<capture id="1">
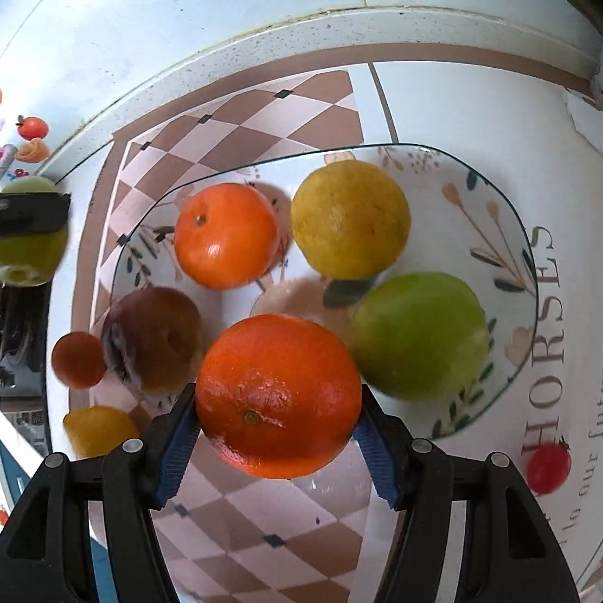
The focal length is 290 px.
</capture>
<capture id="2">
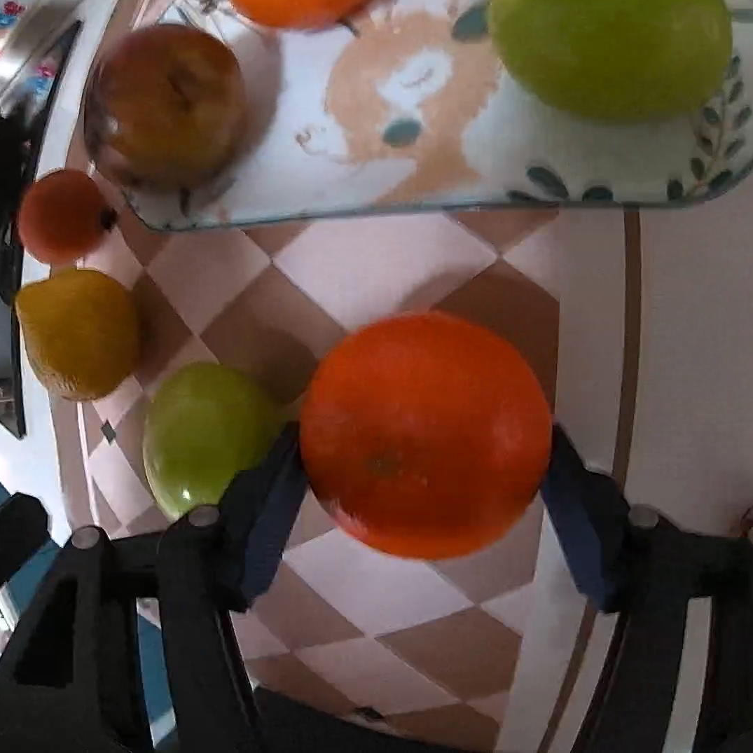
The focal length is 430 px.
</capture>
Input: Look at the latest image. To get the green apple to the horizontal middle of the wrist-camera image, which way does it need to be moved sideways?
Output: right
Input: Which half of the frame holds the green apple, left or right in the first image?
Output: right
